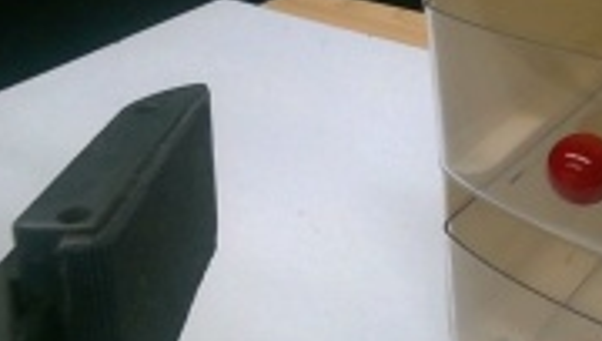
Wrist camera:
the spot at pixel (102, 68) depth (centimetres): 60
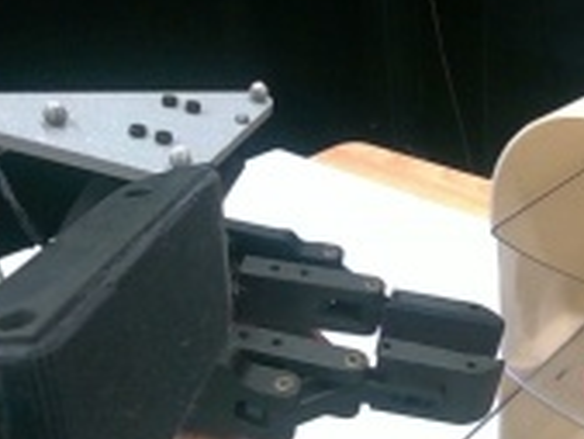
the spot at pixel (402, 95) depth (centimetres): 168
